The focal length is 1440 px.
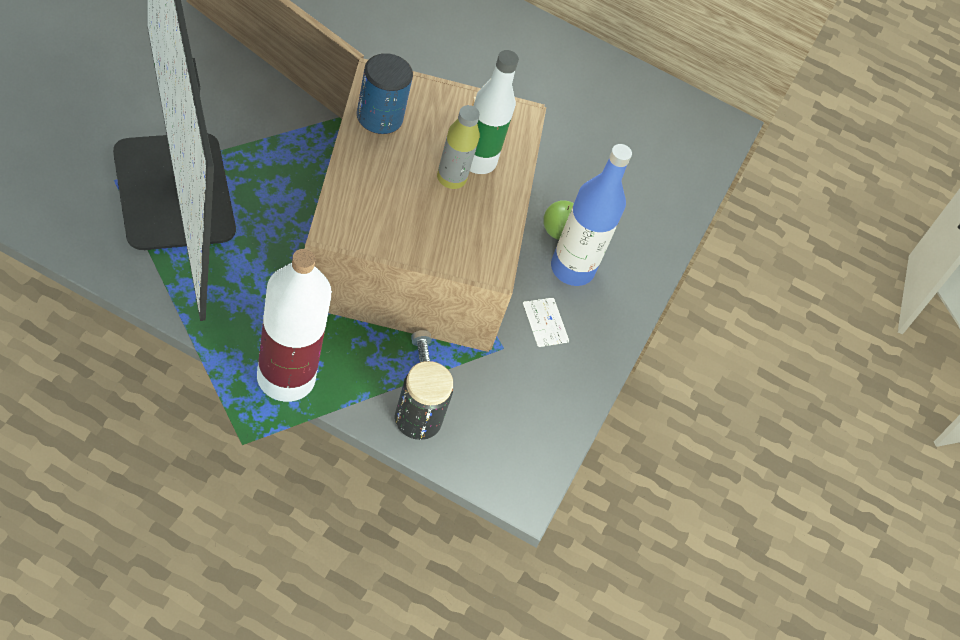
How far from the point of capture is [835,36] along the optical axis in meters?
4.150

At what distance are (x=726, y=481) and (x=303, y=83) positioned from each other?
141.9 centimetres

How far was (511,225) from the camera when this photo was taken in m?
2.190

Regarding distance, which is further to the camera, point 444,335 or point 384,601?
point 384,601

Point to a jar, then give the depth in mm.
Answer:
(424, 400), 2050 mm

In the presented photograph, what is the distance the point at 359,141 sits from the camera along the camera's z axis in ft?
7.293

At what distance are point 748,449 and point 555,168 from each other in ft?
3.713

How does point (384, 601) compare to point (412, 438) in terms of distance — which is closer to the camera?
point (412, 438)

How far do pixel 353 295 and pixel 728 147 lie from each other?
80.2 centimetres

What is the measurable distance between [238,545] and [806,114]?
199.7 cm

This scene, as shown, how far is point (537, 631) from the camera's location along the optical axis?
299.4cm

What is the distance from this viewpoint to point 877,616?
3163 millimetres

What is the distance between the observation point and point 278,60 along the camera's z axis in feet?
8.067

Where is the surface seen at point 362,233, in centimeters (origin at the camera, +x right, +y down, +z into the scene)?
(-17.4, -12.8, 213.0)

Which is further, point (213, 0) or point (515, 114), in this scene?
point (213, 0)

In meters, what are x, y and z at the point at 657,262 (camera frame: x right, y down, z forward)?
(0.298, -0.097, 2.415)

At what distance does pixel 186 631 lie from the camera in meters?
2.855

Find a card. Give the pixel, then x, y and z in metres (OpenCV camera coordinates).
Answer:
(545,322), at (0.105, 0.004, 2.305)

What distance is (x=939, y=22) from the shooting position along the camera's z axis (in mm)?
4269
